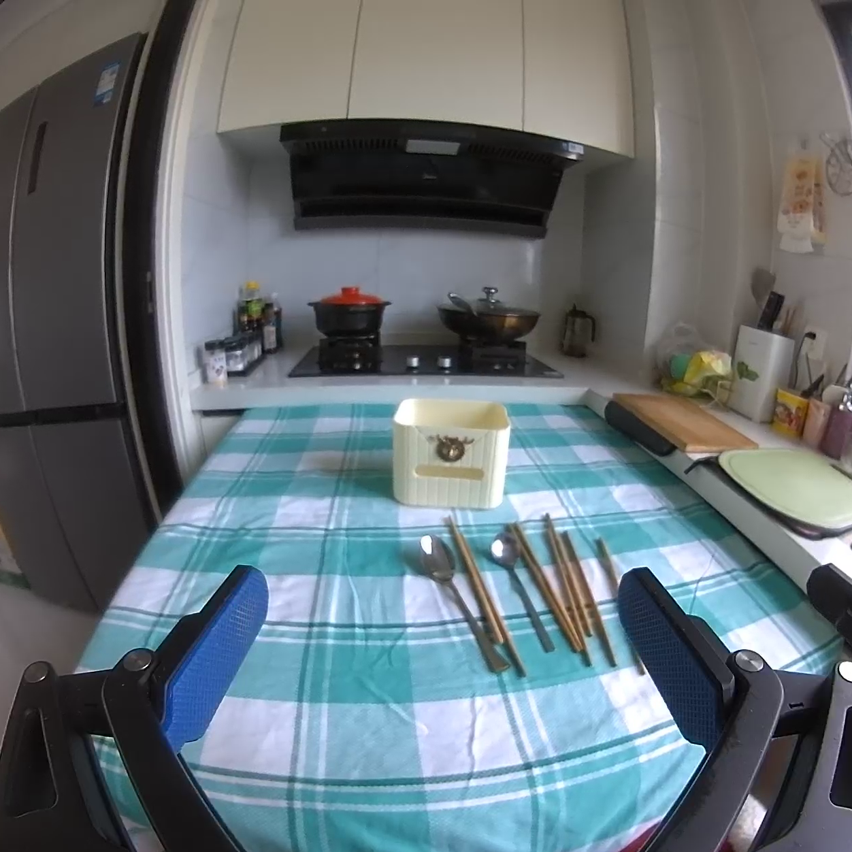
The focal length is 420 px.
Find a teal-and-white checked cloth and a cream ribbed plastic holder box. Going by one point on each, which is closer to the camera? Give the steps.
Teal-and-white checked cloth: pixel (362, 748), depth ≈ 26.3 cm
Cream ribbed plastic holder box: pixel (449, 444), depth ≈ 56.7 cm
Comparison: 26.3 < 56.7
Closer: teal-and-white checked cloth
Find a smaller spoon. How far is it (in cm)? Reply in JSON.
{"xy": [505, 551], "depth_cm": 49.7}
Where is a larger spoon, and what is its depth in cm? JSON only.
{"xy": [437, 560], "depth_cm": 47.6}
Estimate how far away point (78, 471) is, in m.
0.881
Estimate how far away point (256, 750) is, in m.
0.245
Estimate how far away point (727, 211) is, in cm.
86.1
